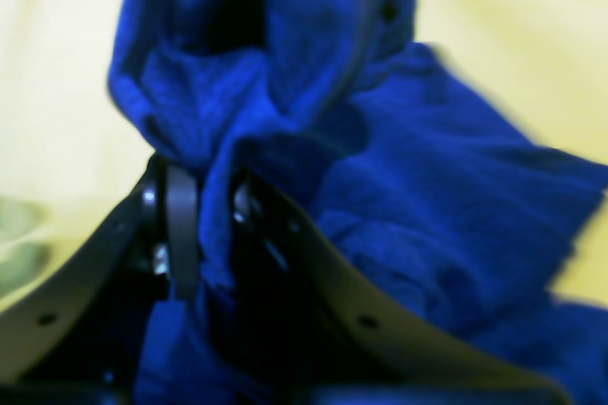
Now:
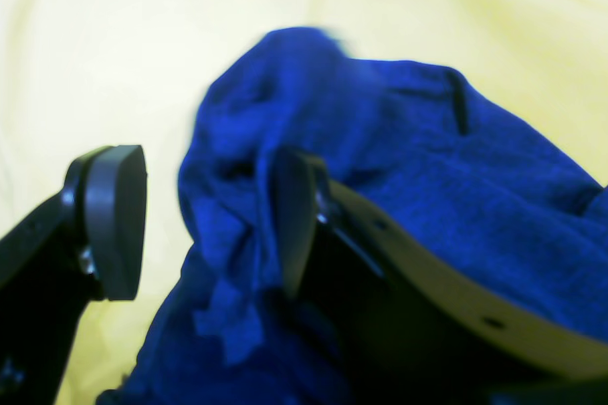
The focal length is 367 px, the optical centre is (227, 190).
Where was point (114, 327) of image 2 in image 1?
hidden
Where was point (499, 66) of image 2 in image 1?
[484, 51]
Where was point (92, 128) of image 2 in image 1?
[98, 95]
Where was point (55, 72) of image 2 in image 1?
[67, 41]
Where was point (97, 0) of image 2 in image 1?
out of view
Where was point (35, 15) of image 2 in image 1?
out of view
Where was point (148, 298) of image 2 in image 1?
hidden
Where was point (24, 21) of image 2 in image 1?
out of view
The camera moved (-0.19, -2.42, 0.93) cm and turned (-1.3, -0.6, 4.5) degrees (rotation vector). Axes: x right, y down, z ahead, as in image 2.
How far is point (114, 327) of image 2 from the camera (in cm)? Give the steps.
Same point in image 1: hidden, so can't triangulate
Estimated depth: about 22.0 cm
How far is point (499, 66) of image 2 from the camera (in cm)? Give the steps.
Same point in image 1: (484, 51)
Lens distortion: small
Without the rotation = (484, 51) rotated by (1.3, 0.6, -4.5) degrees = (480, 20)
Parallax in y = 20 - 66 = -46 px
Pixels from centre = 20 - 190 = -170 px
Depth = (focal length * move down - pixels from centre * move ahead) / parallax = (367 * (-2.42) - (-170) * 0.93) / (-46) = (-888.14 - (-158.1)) / (-46) = -730.04 / (-46) = 15.9 cm
